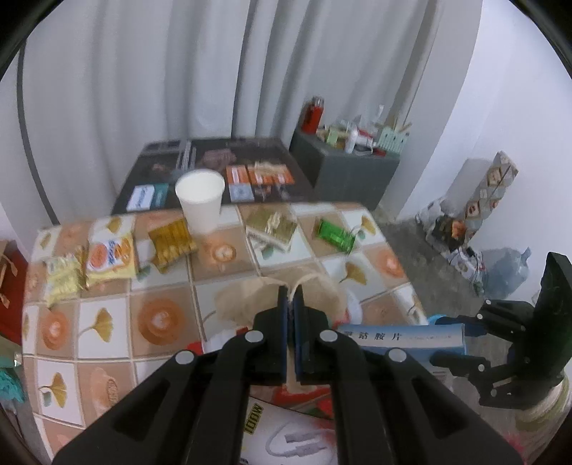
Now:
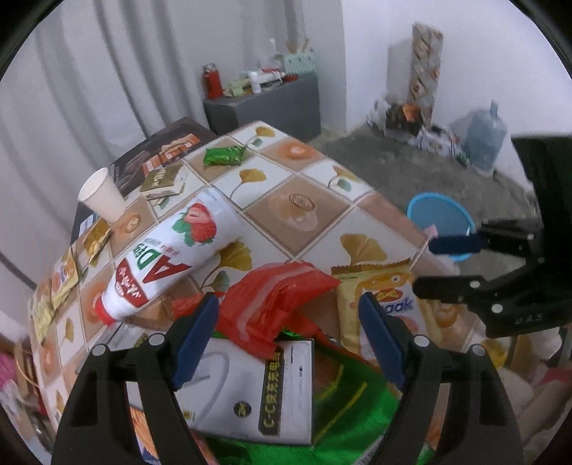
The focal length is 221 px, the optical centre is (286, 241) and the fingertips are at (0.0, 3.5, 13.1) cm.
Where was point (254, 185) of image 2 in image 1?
[356, 286]
